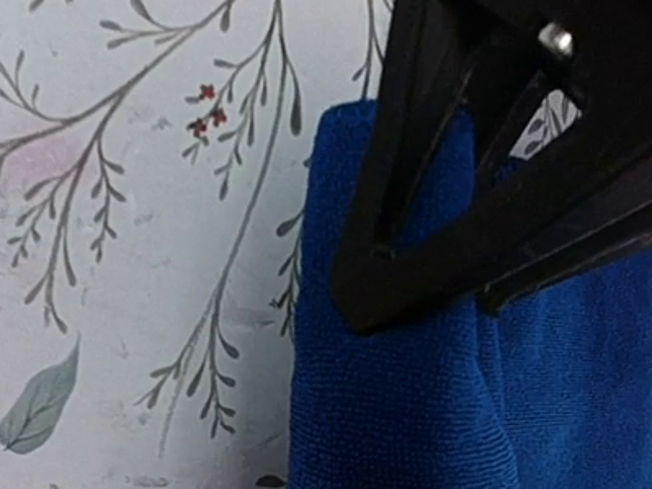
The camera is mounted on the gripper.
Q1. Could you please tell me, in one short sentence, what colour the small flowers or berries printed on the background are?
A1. They are red.

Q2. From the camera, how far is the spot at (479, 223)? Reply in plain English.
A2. The spot at (479, 223) sits about 3 in away.

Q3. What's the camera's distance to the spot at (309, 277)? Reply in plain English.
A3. The spot at (309, 277) sits about 4 in away.

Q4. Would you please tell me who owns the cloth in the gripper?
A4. Sorry, the photo can't show that.

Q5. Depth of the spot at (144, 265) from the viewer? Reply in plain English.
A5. The depth is 4 in.

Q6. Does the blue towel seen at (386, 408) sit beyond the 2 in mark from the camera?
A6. yes

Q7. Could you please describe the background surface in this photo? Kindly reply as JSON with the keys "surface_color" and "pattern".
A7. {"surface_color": "white or pale grey", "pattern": "leafy branches"}

